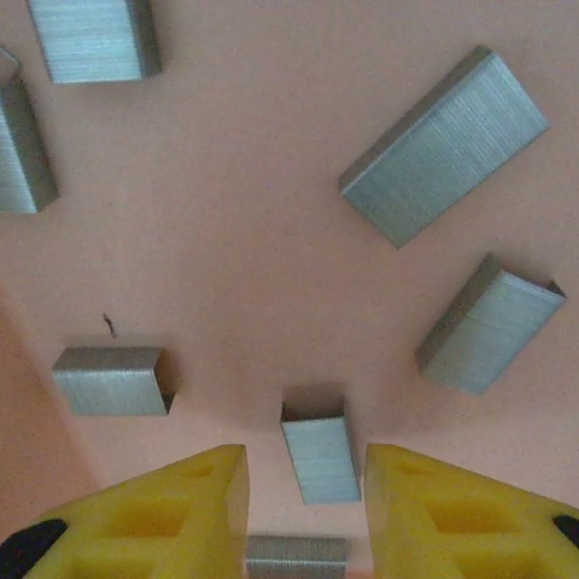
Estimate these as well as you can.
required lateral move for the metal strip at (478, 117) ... right
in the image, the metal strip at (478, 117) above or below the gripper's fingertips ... above
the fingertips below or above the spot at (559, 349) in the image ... below
